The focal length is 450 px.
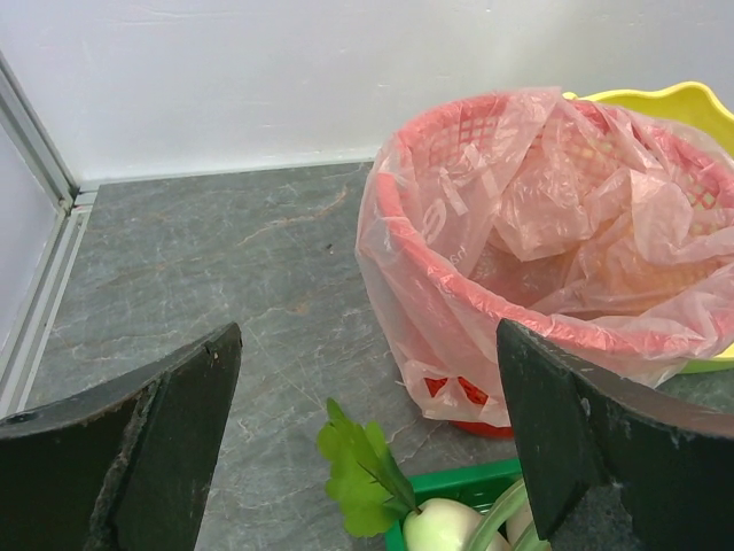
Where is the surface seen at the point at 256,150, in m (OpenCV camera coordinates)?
(-0.176, -0.187, 0.669)

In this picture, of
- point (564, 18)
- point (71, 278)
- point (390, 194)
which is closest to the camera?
point (390, 194)

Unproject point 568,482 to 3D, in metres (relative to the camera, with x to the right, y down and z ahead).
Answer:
(0.041, 0.043, 0.093)

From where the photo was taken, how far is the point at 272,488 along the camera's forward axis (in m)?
0.371

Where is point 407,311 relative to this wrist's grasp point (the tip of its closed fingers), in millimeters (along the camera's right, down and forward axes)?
(22, 2, 122)

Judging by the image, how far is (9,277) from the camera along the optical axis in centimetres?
51.2

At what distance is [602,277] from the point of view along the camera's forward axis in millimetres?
349

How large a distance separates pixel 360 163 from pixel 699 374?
49.6 centimetres

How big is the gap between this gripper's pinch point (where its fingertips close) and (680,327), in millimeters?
166

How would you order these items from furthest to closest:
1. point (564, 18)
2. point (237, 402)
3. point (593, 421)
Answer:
point (564, 18)
point (237, 402)
point (593, 421)

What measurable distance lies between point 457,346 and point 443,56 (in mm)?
506

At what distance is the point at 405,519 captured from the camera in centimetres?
30.0

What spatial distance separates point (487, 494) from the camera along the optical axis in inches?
13.13

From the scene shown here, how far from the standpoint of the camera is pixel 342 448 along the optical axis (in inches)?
10.56

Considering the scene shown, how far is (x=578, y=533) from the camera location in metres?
0.089

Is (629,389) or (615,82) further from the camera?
(615,82)

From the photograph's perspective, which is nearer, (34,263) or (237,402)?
(237,402)

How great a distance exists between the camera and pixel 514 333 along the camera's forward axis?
131 mm

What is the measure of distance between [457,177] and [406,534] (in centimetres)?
27.7

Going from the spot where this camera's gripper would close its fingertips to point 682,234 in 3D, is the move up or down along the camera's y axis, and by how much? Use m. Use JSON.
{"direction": "up", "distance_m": 0.047}

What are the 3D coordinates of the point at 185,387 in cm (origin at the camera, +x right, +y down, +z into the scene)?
(-4.6, 2.7, 10.8)

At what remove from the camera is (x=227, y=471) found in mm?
379

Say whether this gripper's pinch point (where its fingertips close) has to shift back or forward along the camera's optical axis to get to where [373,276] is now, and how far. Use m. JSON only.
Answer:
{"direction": "forward", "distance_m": 0.133}

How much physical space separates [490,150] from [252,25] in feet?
1.183

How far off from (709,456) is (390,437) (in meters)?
0.372

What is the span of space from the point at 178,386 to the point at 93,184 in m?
0.676
